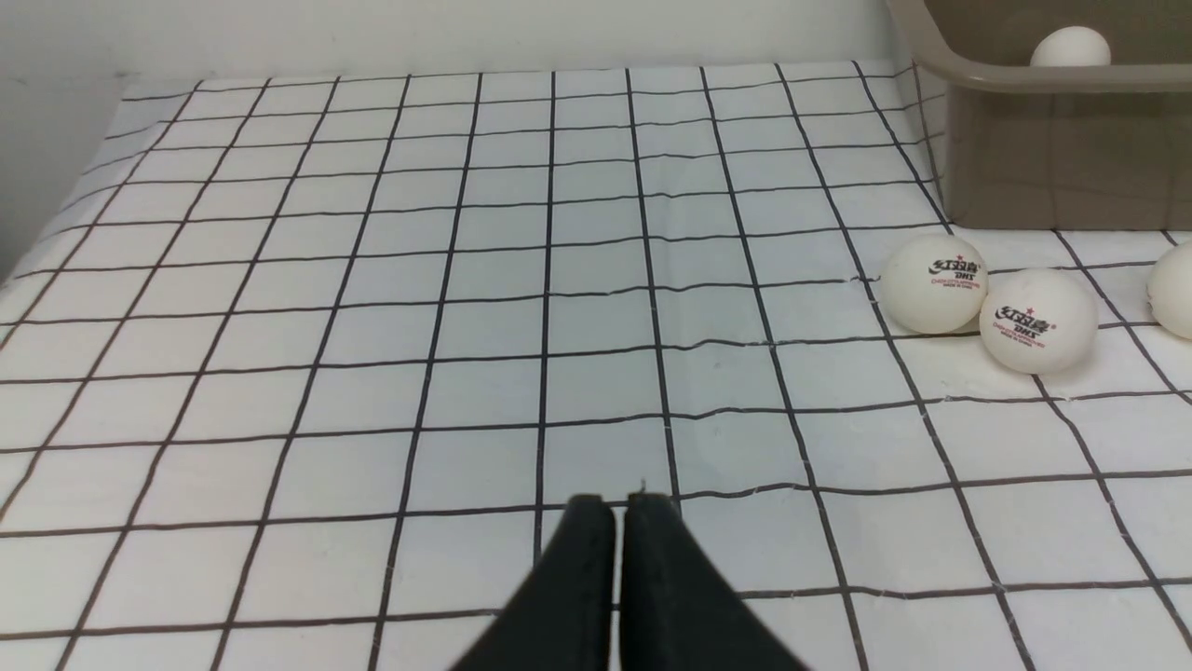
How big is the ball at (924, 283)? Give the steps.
True size ≈ 3.9 cm
Endpoints: (881, 283), (986, 283)
Size in pixels = 986 - 881 = 105 px
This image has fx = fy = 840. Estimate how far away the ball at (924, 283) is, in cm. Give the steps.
Distance from the camera = focal length · true size / size in pixels = 840 · 3.9 / 105 = 31.2 cm
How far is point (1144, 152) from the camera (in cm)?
35.3
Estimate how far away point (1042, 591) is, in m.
0.254
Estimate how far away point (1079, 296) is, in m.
0.307
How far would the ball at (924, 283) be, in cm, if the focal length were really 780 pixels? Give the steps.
Distance from the camera = focal length · true size / size in pixels = 780 · 3.9 / 105 = 29.0 cm
